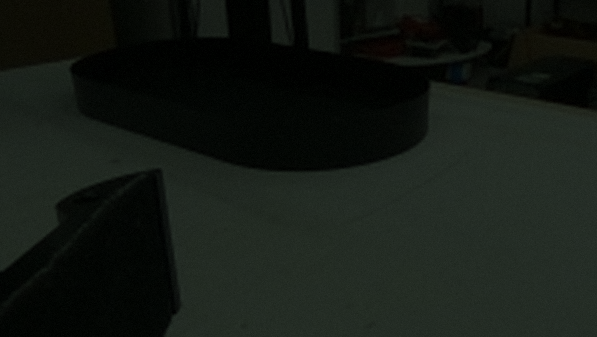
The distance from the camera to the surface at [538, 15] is 316.1 cm.
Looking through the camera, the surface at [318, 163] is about 35.0 cm away.
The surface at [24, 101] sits 52.5 cm from the camera.
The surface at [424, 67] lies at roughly 289.8 cm from the camera.
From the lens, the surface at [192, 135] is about 38.5 cm away.
